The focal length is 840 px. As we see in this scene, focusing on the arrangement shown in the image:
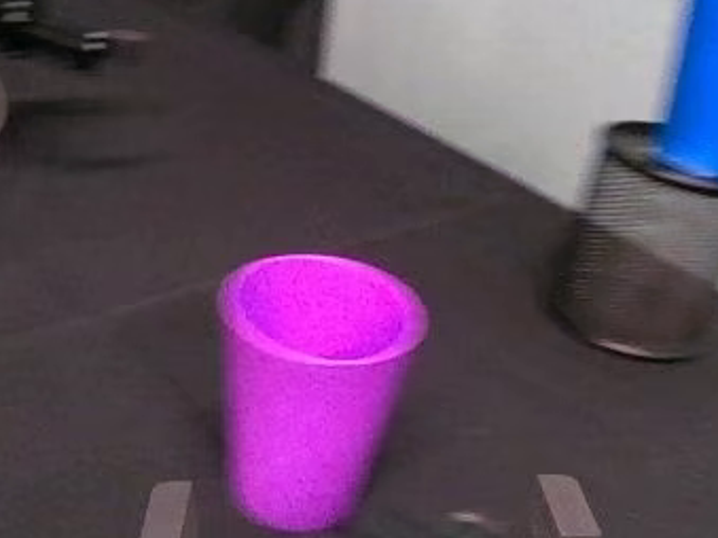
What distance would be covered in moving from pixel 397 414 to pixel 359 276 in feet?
0.285

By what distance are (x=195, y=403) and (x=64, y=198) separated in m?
0.192

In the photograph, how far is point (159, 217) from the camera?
1.558 feet

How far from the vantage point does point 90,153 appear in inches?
20.94

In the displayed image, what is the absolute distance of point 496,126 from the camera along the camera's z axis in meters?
0.968

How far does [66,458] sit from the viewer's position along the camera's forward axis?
306mm

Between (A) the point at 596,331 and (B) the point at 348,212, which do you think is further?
(B) the point at 348,212

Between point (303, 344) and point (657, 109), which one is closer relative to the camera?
point (303, 344)

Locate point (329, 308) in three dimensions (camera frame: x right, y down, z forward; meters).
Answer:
(-0.011, 0.014, 0.307)

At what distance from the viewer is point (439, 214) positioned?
539 millimetres

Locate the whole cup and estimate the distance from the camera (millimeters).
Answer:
(316, 386), 251 millimeters

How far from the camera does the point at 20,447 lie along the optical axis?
0.306m

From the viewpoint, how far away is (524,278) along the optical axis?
1.589ft

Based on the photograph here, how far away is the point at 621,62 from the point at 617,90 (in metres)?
0.027

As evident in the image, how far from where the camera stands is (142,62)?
0.705m

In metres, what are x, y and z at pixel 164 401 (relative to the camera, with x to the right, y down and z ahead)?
(-0.081, 0.055, 0.342)

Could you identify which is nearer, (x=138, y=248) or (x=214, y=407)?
(x=214, y=407)

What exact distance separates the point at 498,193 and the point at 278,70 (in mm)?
268
